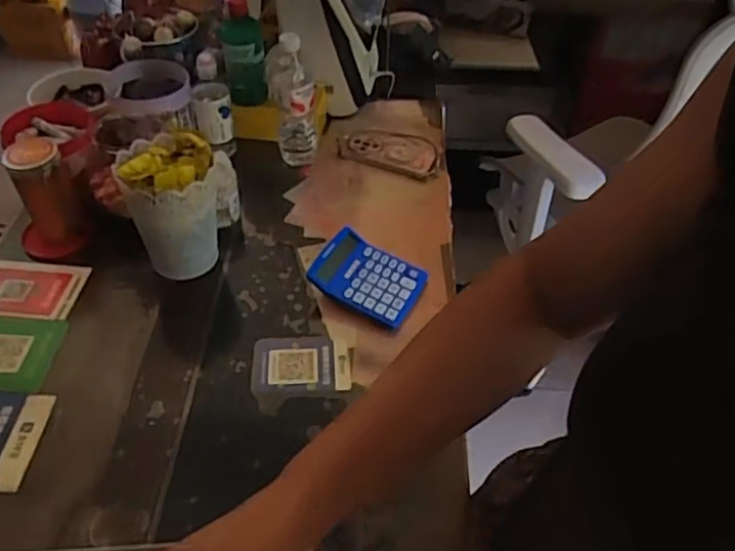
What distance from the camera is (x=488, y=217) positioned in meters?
1.995

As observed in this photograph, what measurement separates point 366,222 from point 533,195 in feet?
1.625

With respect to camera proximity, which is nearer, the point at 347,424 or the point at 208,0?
the point at 347,424

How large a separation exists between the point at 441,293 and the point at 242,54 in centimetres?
53.1

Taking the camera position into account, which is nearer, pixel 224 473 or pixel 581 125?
pixel 224 473

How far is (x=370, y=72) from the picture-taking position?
1.247 m

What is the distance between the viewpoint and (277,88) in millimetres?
1070

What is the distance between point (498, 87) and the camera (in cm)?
186.9

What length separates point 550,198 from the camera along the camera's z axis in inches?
53.03

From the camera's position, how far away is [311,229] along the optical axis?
104.4 centimetres

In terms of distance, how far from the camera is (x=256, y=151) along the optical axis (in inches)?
46.61

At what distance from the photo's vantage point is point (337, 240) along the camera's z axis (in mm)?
946

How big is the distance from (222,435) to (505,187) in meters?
1.037

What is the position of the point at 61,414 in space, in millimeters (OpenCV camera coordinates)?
(-376, 171, 812)

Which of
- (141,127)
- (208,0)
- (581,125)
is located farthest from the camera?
(581,125)

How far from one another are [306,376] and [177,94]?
1.708 feet

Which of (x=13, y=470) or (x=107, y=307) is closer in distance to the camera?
(x=13, y=470)

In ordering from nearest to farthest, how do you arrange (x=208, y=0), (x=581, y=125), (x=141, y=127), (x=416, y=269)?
(x=416, y=269), (x=141, y=127), (x=208, y=0), (x=581, y=125)

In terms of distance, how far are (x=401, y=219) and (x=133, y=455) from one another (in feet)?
1.736

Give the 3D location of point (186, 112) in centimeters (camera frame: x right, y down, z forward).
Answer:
(-29.7, -26.9, 108.6)

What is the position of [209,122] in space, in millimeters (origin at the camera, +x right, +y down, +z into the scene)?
(-269, -260, 1121)

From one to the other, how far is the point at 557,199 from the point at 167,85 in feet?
2.559

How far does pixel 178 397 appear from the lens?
81.0cm
